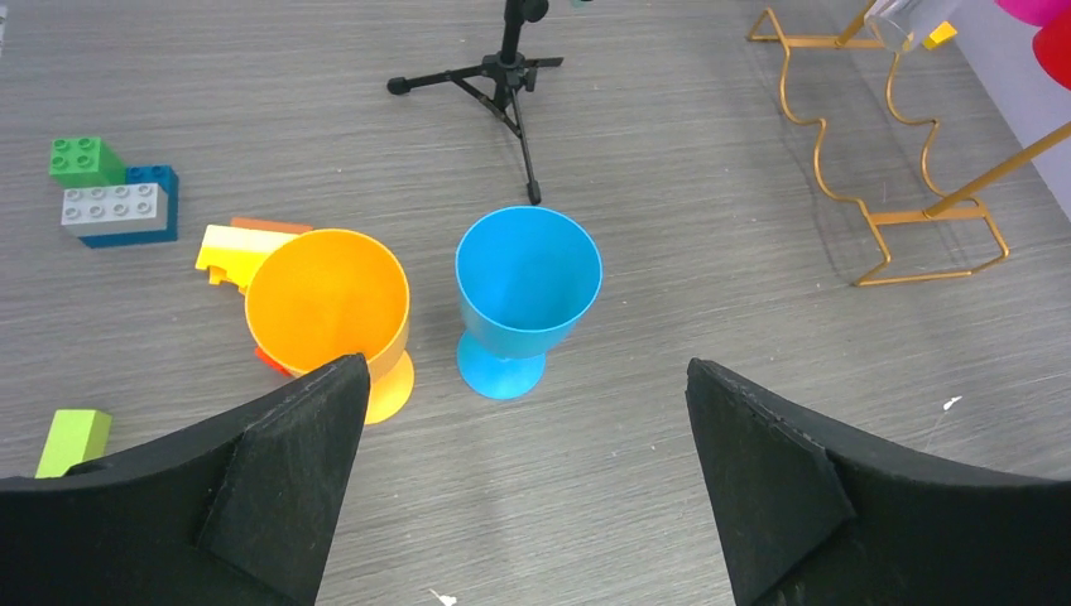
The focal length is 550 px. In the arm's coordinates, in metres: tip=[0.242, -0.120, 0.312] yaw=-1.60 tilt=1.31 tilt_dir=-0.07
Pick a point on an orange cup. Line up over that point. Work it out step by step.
Orange cup: at (329, 284)
Spot straight below the gripper: (463, 491)
Offset right in the picture ≈ -0.098 m
Offset up in the picture ≈ 0.111 m
Picture right, in the arm's axes = (cos(yaw), sin(yaw)) = (cos(-1.60), sin(-1.60)) = (-0.029, -1.000)
Picture up, in the arm's axes = (-sin(yaw), cos(yaw)) = (1.000, -0.029)
Move = offset right × picture right + offset up × picture up = -0.098 × (-0.029, -1.000) + 0.111 × (1.000, -0.029) = (0.114, 0.095) m
Goal = tip + move = (0.242, -0.120) + (0.114, 0.095) = (0.356, -0.025) m
Length of the move = √(0.114² + 0.095²) = 0.148 m
Lined up before moving (within 0.02 m)? 0.148 ≥ 0.02, so no
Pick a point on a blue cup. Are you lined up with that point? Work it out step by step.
Blue cup: at (529, 261)
Spot straight below the gripper: (463, 491)
Offset right in the picture ≈ 0.031 m
Offset up in the picture ≈ 0.138 m
Picture right, in the arm's axes = (cos(yaw), sin(yaw)) = (cos(-1.60), sin(-1.60)) = (-0.029, -1.000)
Picture up, in the arm's axes = (-sin(yaw), cos(yaw)) = (1.000, -0.029)
Move = offset right × picture right + offset up × picture up = 0.031 × (-0.029, -1.000) + 0.138 × (1.000, -0.029) = (0.137, -0.035) m
Goal = tip + move = (0.242, -0.120) + (0.137, -0.035) = (0.379, -0.155) m
Length of the move = √(0.137² + (-0.035)²) = 0.141 m
Lined up (within 0.02 m)? 0.141 ≥ 0.02, so no
